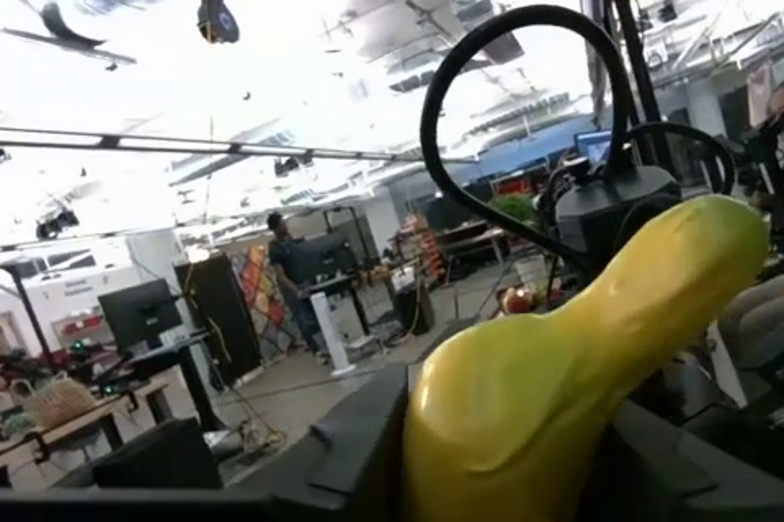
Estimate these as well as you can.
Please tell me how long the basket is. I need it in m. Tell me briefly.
Best guess, 0.34 m.
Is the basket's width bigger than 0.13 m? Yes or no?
yes
